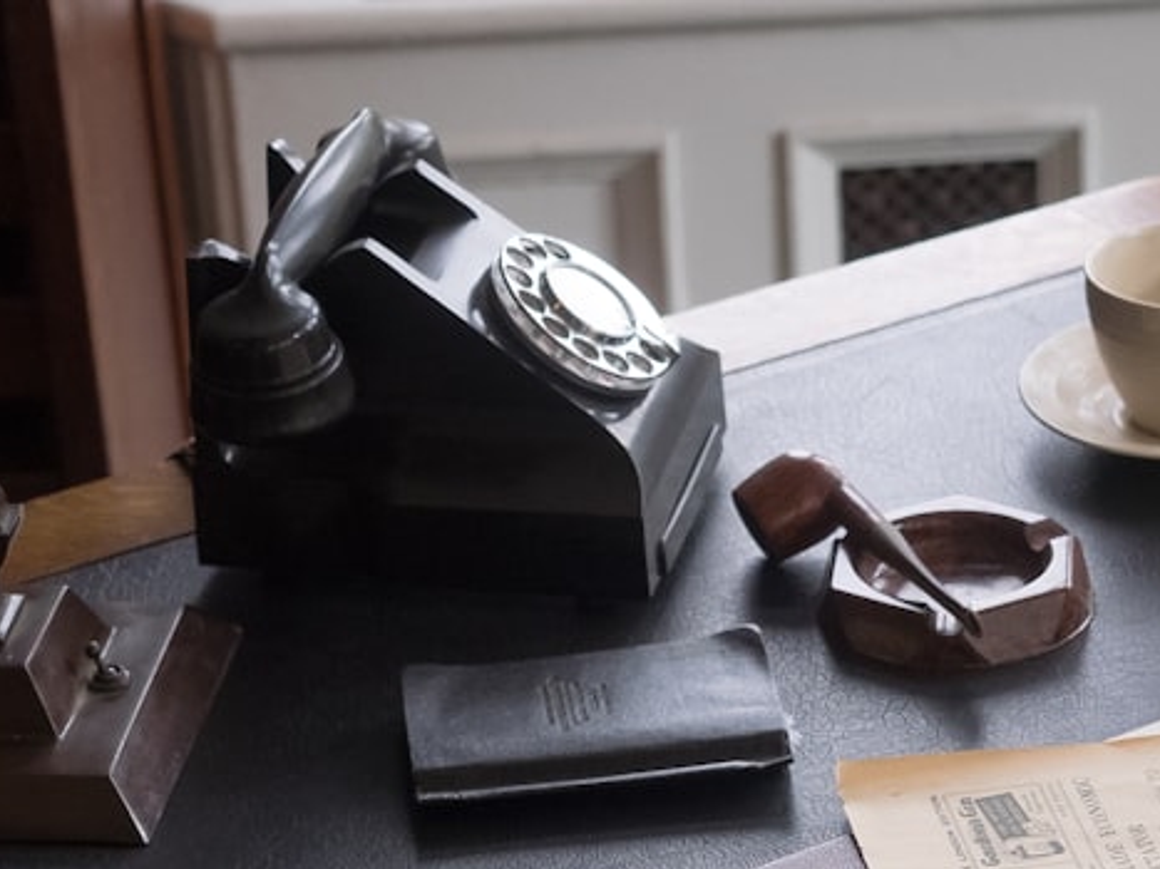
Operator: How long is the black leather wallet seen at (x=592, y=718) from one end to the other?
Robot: 0.15 m
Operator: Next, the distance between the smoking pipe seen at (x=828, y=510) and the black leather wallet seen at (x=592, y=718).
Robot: 0.16 m
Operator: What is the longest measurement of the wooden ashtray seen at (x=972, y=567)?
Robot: 0.11 m
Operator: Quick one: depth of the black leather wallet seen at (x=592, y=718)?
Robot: 1.87 m
